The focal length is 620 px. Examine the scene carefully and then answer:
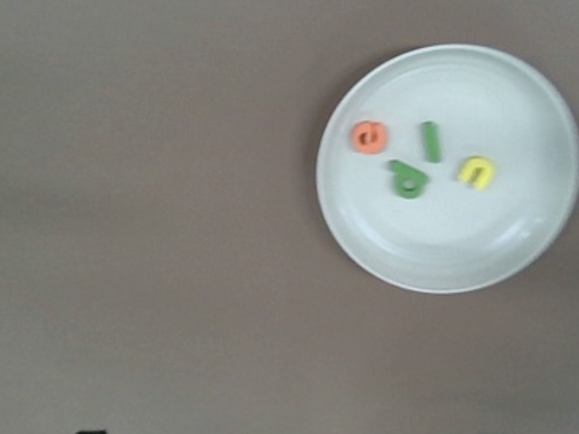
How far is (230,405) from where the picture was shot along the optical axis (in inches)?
23.40

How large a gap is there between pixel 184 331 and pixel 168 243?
8.7 centimetres

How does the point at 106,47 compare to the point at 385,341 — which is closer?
the point at 106,47

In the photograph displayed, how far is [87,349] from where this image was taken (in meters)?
0.590

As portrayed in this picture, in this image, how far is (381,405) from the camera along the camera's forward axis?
575mm

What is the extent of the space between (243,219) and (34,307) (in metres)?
0.215

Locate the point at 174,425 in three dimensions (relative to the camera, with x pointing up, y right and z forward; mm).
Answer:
(-202, -110, 610)

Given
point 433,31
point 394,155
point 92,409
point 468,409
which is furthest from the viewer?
point 92,409

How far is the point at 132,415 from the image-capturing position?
611mm

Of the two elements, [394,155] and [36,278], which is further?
[36,278]

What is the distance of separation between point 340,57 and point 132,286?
0.269 metres

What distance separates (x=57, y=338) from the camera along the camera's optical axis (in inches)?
23.21

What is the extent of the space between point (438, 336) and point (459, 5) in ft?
0.913

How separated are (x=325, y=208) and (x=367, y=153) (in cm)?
5.4

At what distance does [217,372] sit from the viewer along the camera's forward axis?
0.583m

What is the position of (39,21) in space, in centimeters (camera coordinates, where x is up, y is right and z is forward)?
(14.8, -18.9, 48.7)

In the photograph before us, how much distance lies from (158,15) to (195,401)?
0.348m

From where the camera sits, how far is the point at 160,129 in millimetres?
506

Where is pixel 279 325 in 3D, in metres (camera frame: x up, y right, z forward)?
(-0.097, -0.009, 0.557)

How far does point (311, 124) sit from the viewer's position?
1.607 ft

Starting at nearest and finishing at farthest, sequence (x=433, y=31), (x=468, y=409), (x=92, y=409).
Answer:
(x=433, y=31) < (x=468, y=409) < (x=92, y=409)

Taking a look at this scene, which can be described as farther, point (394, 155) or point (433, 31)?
point (394, 155)

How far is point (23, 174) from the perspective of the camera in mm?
533
